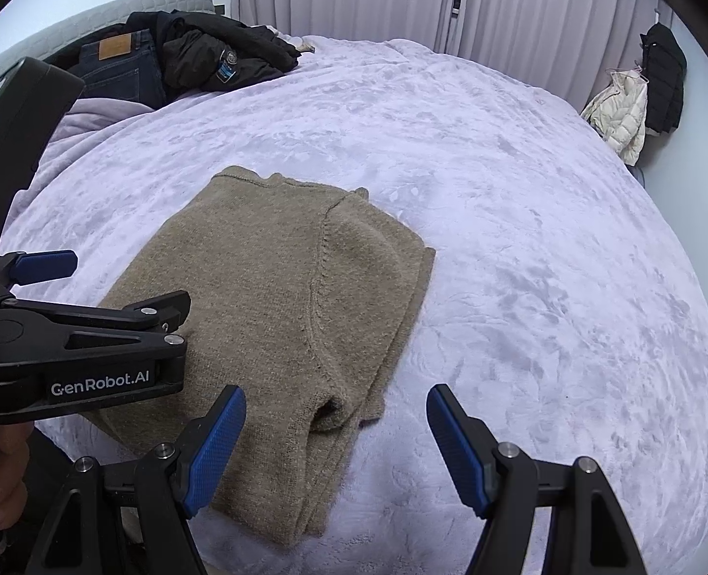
Along the optical axis, the spot at pixel (126, 155) is offset behind the spot at pixel (399, 276) by 0.195 metres.
Along the optical axis, the spot at pixel (360, 138) is offset behind the spot at pixel (294, 443) by 0.302 metres.
Along the optical axis, the spot at pixel (230, 190) is offset behind the spot at pixel (511, 365) by 0.073 metres.
From the viewpoint of this photo, the spot at pixel (393, 486) is 0.151 metres away.
